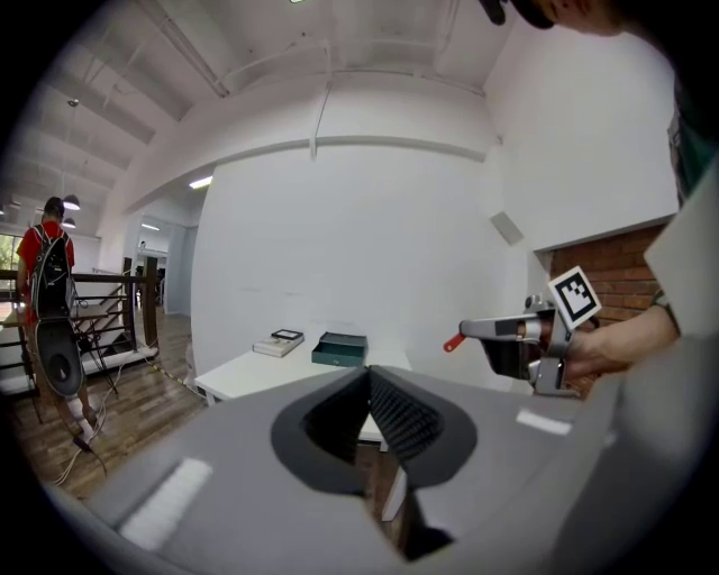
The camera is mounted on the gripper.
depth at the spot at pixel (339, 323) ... 97.0 cm.
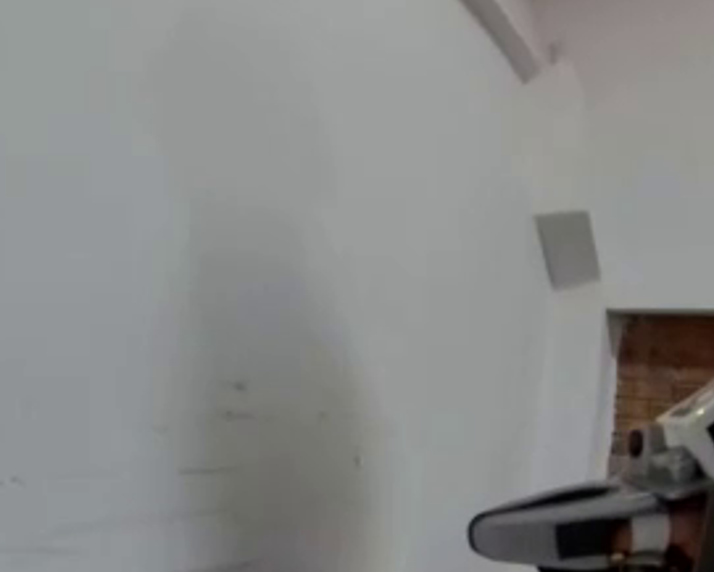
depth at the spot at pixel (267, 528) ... 37.9 cm.
